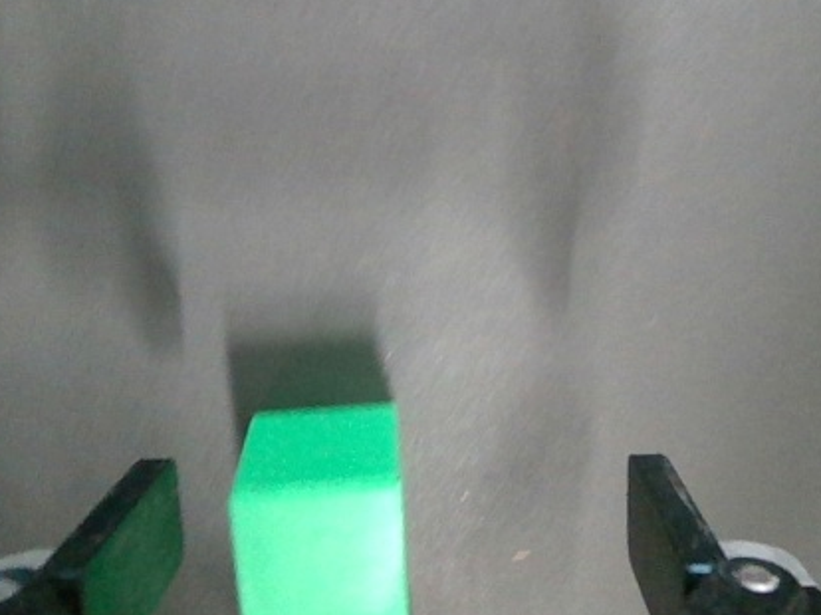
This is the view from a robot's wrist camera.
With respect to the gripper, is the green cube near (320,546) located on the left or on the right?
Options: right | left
left
